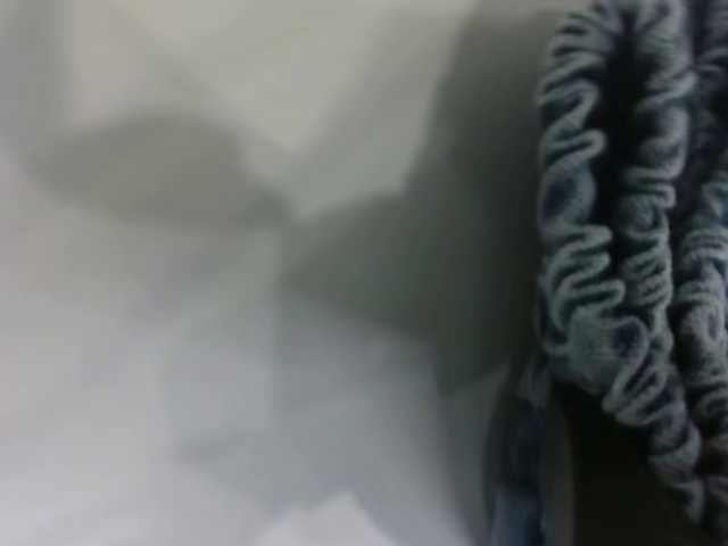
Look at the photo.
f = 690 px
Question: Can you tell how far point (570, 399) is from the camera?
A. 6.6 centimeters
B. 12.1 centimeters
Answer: B. 12.1 centimeters

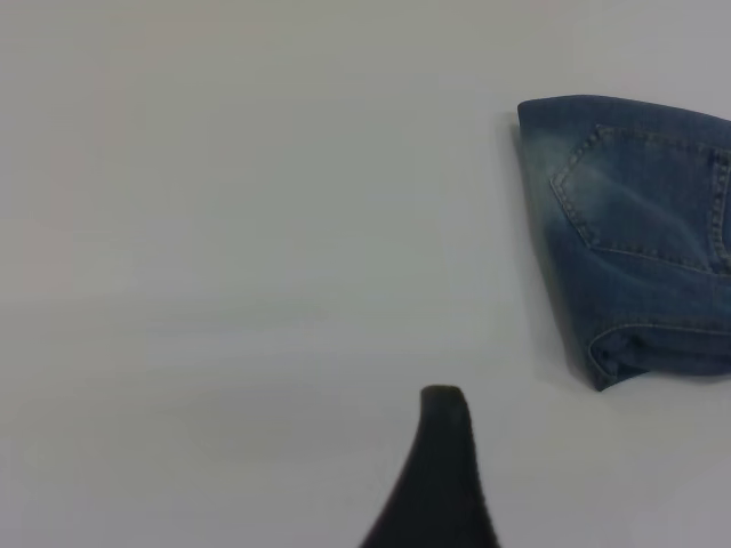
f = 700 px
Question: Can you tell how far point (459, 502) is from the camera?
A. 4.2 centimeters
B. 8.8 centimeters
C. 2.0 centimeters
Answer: B. 8.8 centimeters

